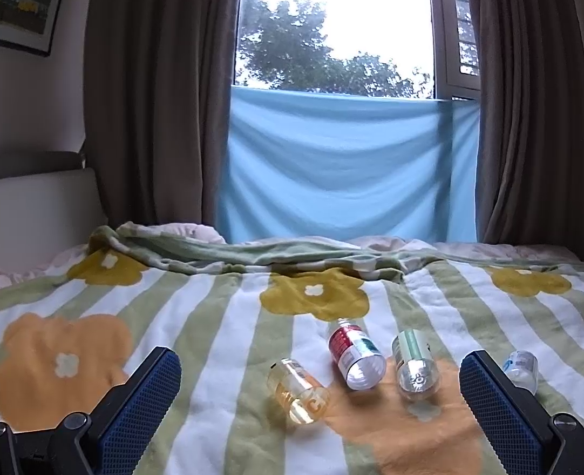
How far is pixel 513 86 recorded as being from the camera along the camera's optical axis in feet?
3.200

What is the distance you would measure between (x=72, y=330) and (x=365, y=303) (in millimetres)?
586

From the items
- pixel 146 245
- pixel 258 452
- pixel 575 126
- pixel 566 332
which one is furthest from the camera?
pixel 575 126

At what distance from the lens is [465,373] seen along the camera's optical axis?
0.332 feet

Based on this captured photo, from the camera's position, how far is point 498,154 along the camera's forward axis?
1074 millimetres

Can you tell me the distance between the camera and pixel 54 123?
37.82 inches

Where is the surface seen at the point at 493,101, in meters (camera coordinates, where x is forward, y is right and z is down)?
(1.030, 0.754, -0.537)

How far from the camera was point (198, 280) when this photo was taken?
783mm

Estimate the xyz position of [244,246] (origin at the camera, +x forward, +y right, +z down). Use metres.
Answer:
(0.940, -0.134, 0.023)

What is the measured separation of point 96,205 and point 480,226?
1.491 meters

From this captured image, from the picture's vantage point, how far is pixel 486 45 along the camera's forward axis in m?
0.985

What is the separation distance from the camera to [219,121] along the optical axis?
3.693 feet

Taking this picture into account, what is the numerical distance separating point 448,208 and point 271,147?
30.67 inches

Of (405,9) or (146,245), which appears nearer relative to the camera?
(146,245)

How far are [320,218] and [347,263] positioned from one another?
1.693ft

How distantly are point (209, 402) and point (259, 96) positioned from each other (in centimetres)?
112.0

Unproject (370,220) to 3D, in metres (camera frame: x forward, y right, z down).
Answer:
(1.314, 0.314, -0.069)

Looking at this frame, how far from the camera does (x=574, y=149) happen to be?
0.987 metres

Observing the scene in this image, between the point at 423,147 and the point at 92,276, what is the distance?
1.241 meters

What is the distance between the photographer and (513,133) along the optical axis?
1010 mm

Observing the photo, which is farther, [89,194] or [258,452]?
[89,194]

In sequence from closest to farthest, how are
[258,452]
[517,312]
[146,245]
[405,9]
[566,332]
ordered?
[258,452], [566,332], [517,312], [146,245], [405,9]
